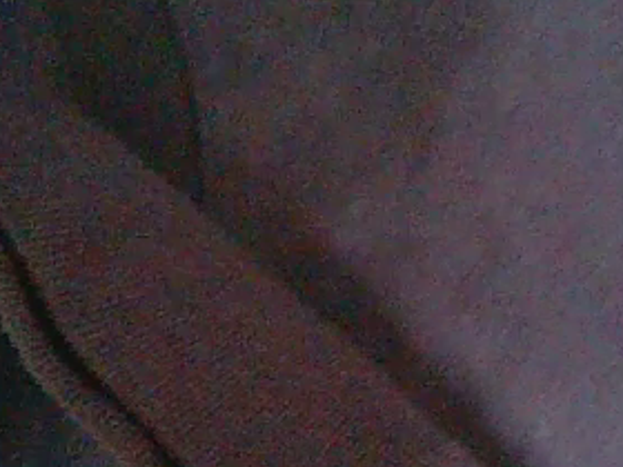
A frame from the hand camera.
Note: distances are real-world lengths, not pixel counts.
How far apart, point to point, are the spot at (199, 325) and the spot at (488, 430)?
5.9 cm
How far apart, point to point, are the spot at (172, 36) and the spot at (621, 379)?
9.1 cm
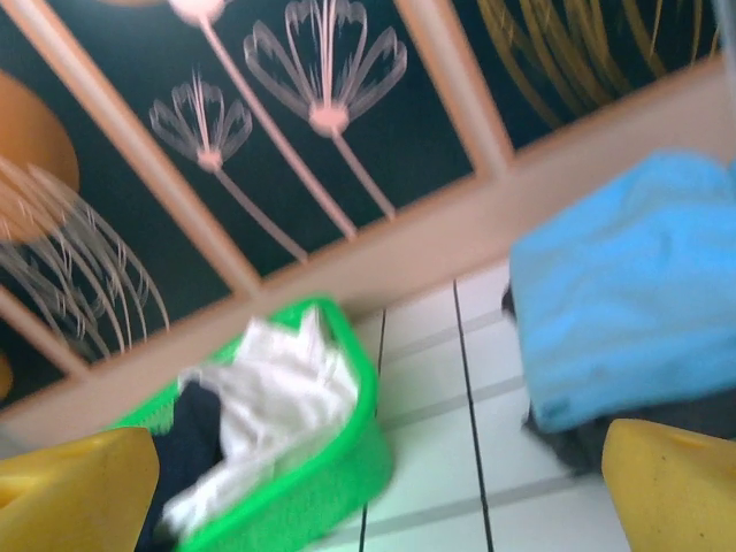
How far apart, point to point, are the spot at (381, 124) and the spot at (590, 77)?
21.5 cm
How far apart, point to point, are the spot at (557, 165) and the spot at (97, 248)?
58.5 cm
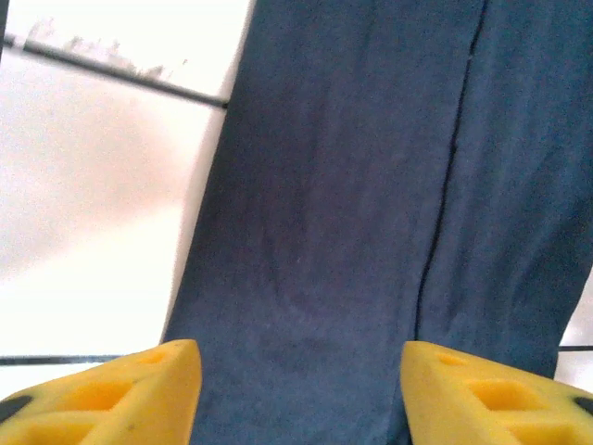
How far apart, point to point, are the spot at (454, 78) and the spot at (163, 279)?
17.5 cm
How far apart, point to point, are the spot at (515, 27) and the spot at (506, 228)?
11.8 cm
